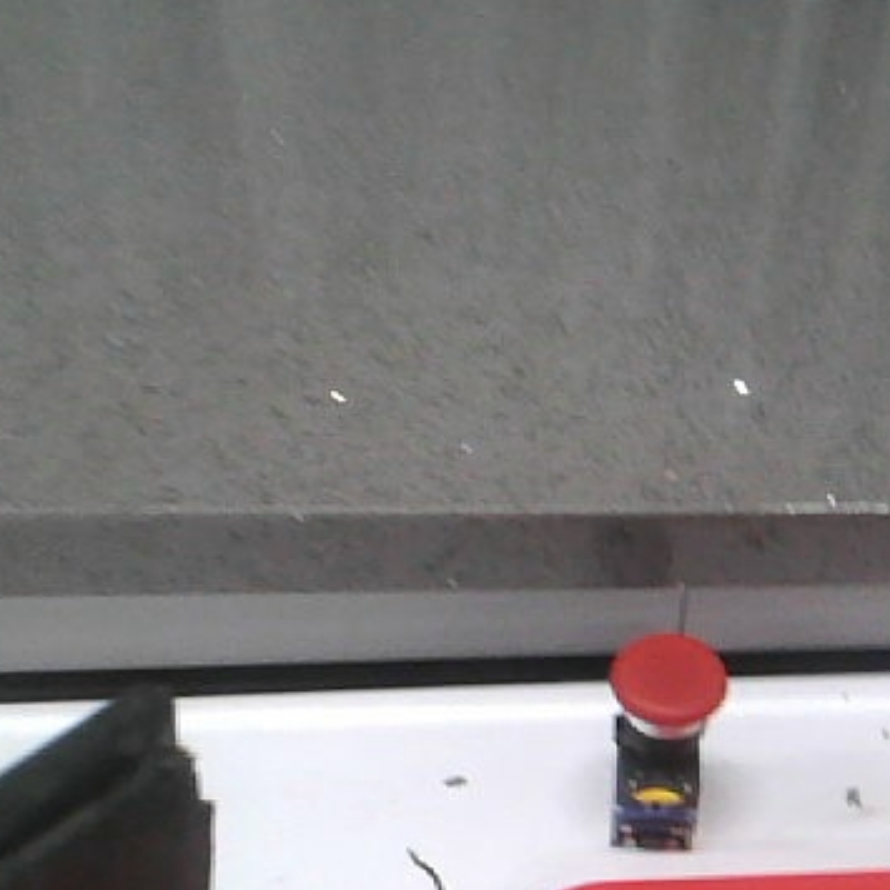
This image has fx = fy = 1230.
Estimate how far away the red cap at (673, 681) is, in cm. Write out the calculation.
Real span ≈ 3.8 cm
Endpoints: (610, 681), (725, 681)
Span in pixels = 725 - 610 = 115 px
Depth = focal length × real span / span in pixels = 1230 × 3.8 / 115 = 40.6 cm
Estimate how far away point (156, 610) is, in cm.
45.9
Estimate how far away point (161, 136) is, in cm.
67.3
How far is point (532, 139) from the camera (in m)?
0.70
